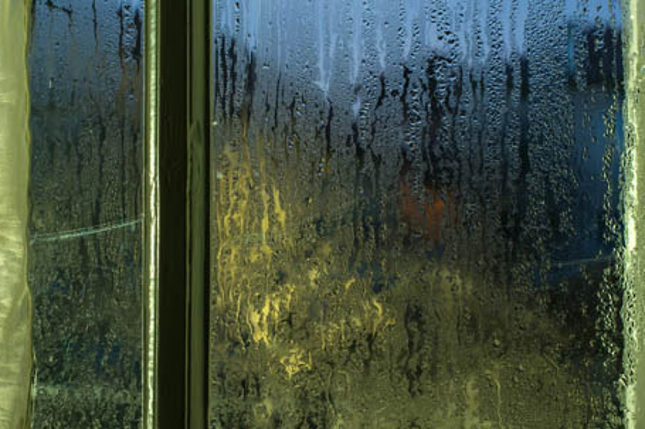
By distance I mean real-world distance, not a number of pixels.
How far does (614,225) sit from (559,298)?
0.13m

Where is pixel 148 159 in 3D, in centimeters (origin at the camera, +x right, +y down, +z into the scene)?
(-24, -8, 79)

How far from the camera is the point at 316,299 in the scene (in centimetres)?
82

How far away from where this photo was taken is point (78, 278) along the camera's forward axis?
0.81 m

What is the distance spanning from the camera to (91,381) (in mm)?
807

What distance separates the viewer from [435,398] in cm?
83

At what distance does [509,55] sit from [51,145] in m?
0.66

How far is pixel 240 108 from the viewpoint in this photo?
82cm

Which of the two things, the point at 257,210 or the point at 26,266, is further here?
the point at 257,210

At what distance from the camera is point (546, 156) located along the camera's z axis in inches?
32.7

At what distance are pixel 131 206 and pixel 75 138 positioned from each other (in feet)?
0.41

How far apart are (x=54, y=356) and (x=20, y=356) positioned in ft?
0.84

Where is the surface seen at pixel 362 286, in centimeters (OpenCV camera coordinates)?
(6, 10, 82)

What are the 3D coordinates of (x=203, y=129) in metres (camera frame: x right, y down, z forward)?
(-0.16, -0.11, 0.77)

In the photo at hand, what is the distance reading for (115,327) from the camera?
810 mm

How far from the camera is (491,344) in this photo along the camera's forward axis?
0.83 m

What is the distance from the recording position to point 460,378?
827 millimetres

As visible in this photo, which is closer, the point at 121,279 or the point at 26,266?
the point at 26,266

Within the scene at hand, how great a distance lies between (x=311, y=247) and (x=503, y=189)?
0.93 feet

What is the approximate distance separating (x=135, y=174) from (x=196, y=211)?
4.5 inches
